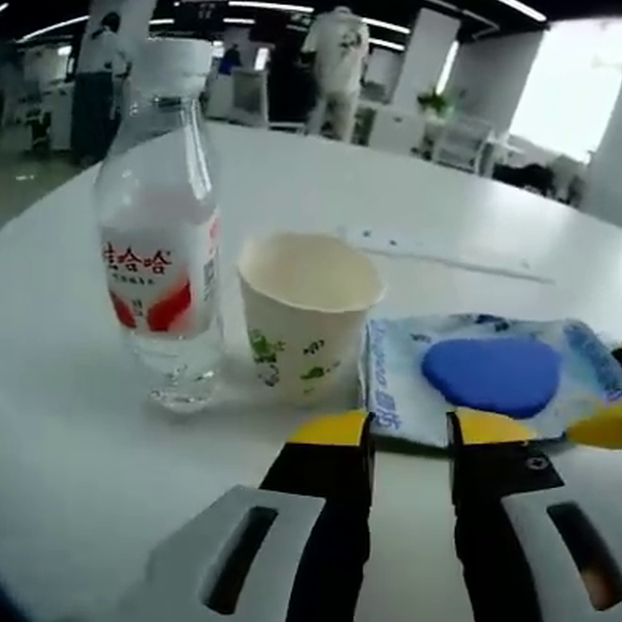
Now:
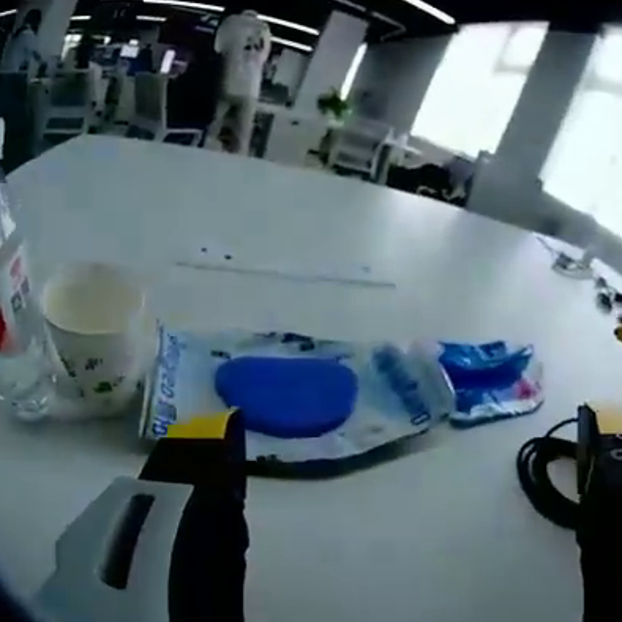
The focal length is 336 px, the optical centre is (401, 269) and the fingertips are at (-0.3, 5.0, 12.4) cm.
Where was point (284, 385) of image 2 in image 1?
[494, 366]
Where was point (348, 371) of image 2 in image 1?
[549, 350]
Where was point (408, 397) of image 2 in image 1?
[602, 373]
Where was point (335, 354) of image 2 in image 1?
[529, 333]
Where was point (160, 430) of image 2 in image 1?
[382, 422]
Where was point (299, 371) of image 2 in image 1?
[504, 352]
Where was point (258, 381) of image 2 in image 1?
[468, 363]
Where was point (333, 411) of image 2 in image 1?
[542, 390]
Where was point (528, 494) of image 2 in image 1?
out of view
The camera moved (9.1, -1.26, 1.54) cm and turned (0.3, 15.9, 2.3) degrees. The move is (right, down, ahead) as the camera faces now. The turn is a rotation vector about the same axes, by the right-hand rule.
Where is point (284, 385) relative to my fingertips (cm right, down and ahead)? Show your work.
In image 1: (494, 366)
Lens distortion: too large to triangulate
Depth by eye ≈ 22.6 cm
Right of the camera ≈ -8.6 cm
Down from the camera ≈ 8.6 cm
From the fingertips = (right, down, depth) - fingertips = (-8.6, 8.6, 22.6) - (-0.3, 5.0, 12.4) = (-8.3, 3.6, 10.2) cm
Between the fingers? no
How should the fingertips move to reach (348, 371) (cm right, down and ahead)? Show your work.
In image 1: (549, 350)
Lens distortion: too large to triangulate
Depth by eye ≈ 26.7 cm
Right of the camera ≈ -4.5 cm
Down from the camera ≈ 8.5 cm
From the fingertips = (right, down, depth) - fingertips = (-4.5, 8.5, 26.7) - (-0.3, 5.0, 12.4) = (-4.2, 3.5, 14.3) cm
Between the fingers? no
